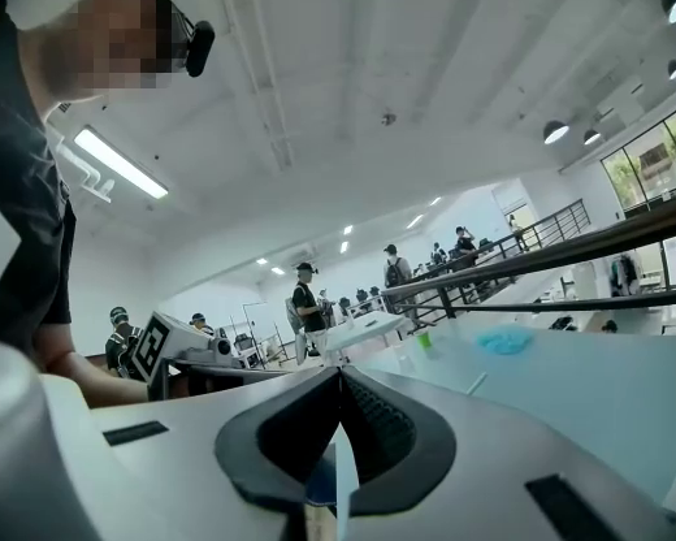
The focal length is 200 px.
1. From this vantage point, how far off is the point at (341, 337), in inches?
79.3
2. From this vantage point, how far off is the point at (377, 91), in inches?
85.7
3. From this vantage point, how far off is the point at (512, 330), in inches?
22.3
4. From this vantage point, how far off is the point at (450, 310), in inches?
51.5
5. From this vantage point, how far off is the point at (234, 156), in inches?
92.7
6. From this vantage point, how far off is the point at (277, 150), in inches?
99.7
